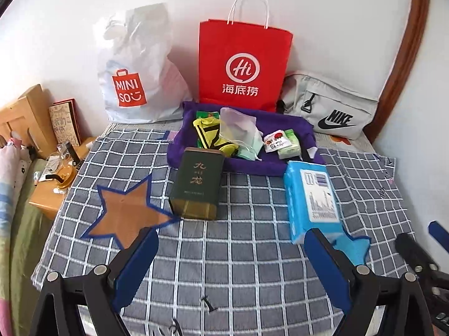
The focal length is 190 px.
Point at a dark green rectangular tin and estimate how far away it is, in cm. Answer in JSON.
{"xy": [199, 183], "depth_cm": 31.1}
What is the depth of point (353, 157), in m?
0.51
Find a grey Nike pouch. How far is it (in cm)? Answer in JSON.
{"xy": [328, 107], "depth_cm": 49.0}
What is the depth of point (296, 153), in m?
0.43
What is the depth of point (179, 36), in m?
0.44
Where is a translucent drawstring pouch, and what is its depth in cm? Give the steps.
Location: (239, 127)
Edges: (219, 126), (263, 143)
Size in pixels = sqrt((263 - 219)^2 + (143 - 126)^2) = 47 px
True size ≈ 10.8 cm
Depth = focal length * true size / size in pixels = 190 * 10.8 / 47 = 43.7 cm
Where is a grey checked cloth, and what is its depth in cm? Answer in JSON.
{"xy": [234, 260], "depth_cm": 29.7}
